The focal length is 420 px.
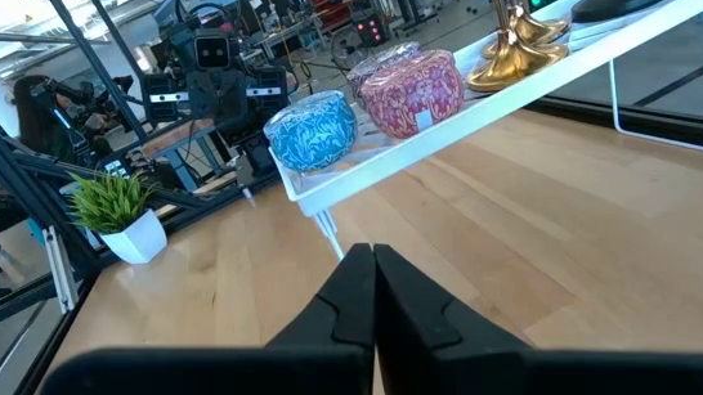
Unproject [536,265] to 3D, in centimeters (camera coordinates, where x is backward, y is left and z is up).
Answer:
(-33.6, -14.7, -5.4)

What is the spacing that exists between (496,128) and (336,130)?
377 mm

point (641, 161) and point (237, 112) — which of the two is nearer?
point (641, 161)

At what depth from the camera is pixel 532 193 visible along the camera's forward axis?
419 millimetres

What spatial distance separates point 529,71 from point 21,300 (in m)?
0.864

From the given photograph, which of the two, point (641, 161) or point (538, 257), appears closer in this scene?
point (538, 257)

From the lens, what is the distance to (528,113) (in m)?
0.575

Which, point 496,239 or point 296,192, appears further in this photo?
point 496,239

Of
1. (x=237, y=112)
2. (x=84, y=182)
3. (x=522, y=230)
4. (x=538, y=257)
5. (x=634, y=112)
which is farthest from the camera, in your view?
(x=84, y=182)

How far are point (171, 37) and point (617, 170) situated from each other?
0.566 m

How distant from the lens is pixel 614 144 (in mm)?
435

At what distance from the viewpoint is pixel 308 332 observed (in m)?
0.062

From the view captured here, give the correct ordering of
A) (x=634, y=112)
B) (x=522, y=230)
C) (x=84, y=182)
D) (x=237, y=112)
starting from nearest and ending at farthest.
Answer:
(x=522, y=230) → (x=634, y=112) → (x=237, y=112) → (x=84, y=182)

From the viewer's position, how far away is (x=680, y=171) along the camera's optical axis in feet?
1.187

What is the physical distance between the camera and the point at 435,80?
0.797 ft

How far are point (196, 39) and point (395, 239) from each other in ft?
1.241

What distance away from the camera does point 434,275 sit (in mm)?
372

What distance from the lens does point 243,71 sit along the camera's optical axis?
568 mm

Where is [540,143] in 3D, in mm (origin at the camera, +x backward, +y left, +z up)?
(-495, -221, 64)

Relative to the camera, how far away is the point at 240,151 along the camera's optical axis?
848 mm

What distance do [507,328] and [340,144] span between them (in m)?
0.173

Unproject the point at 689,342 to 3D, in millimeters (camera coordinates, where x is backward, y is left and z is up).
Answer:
(-241, -190, -82)

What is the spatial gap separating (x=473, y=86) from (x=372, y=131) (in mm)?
80
